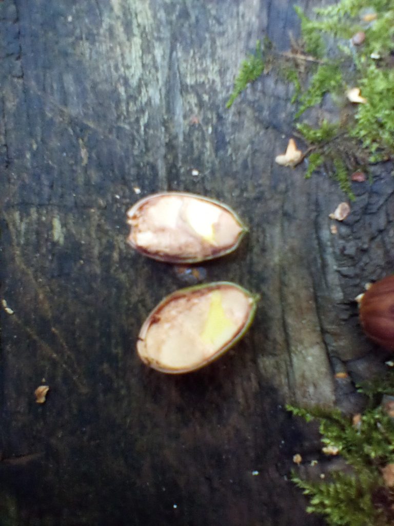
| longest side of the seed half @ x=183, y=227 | 26 mm. |
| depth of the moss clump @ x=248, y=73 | 123 mm. |
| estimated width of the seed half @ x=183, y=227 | 15 mm. |
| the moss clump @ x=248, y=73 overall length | 16 mm. |
